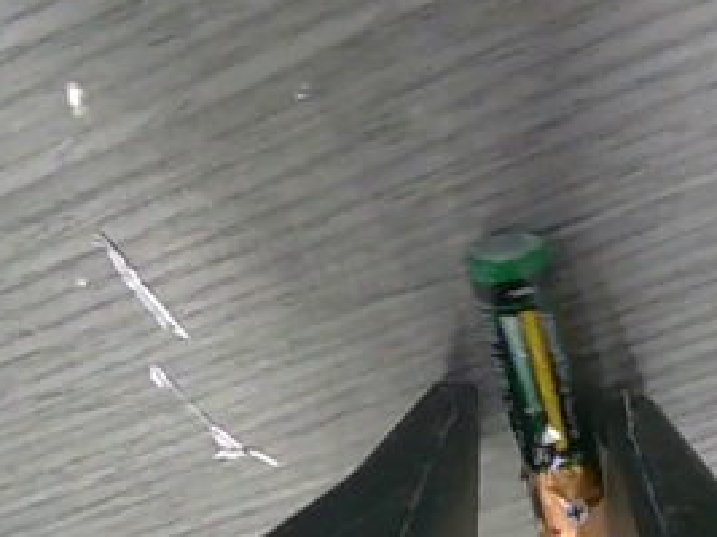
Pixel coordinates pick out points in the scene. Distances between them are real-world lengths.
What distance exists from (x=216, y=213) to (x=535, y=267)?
0.039 metres

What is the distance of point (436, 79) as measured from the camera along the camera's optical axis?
0.435ft

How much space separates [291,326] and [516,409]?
31 mm

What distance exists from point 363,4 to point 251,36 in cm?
1.4

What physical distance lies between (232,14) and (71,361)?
0.175 ft

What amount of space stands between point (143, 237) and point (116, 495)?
41mm

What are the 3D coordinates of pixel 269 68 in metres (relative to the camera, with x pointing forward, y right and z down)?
(0.136, -0.009, -0.023)

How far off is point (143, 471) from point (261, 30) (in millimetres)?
66

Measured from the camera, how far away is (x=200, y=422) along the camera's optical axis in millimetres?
161

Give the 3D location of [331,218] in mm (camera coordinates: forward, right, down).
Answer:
(143, -3, -6)

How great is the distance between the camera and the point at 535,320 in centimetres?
14.0

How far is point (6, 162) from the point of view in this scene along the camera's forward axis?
148 mm

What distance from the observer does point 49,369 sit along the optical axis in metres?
0.161

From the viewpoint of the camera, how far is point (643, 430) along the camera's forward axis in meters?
0.121

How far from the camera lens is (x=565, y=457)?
5.76 inches

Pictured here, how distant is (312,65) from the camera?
13.5 centimetres

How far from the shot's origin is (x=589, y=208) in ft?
0.447

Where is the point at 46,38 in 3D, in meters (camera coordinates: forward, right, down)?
(0.140, -0.034, -0.026)
